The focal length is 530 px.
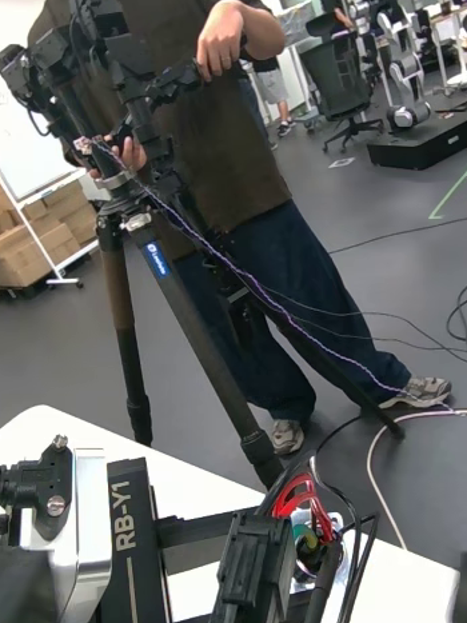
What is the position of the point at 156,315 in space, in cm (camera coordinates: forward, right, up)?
(332.6, -47.8, -2.6)

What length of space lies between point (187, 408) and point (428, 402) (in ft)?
3.445

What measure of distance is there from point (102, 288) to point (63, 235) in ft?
2.562

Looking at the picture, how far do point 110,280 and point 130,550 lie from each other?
85.0cm

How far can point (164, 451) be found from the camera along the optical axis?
2.074 meters

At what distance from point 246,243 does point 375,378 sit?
0.639m

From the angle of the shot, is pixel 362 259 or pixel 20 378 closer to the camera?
pixel 362 259

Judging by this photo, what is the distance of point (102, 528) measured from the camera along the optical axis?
0.476ft

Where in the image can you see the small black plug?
(246, 611)

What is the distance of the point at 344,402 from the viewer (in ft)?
6.062

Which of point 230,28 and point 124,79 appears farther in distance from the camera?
point 230,28

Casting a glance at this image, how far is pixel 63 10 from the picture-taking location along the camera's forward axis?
111.2 cm

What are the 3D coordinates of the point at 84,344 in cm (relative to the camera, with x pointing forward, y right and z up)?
(331.5, -92.3, -20.8)

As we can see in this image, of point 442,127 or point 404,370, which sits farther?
point 442,127

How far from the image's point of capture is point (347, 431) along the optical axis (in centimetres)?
171.5

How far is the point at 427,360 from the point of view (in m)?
1.860

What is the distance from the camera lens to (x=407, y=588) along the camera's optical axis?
0.433 m

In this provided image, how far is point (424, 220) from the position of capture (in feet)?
9.480
